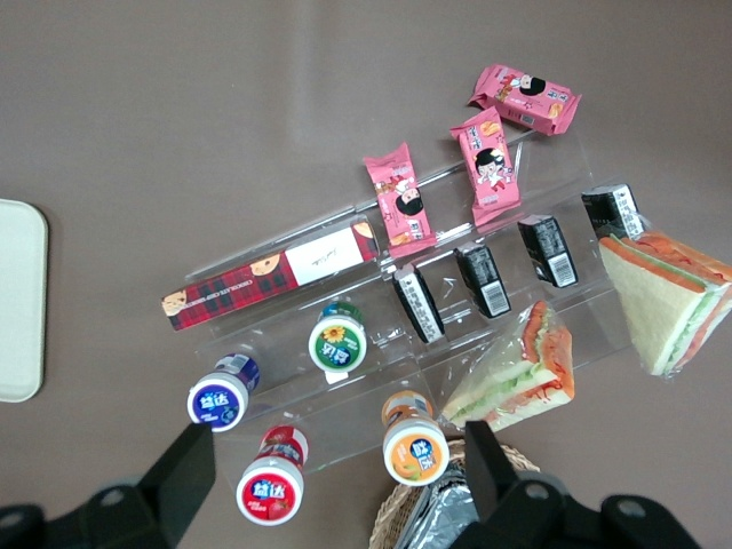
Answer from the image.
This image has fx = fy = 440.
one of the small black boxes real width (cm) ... 3
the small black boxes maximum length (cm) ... 8
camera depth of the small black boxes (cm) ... 44
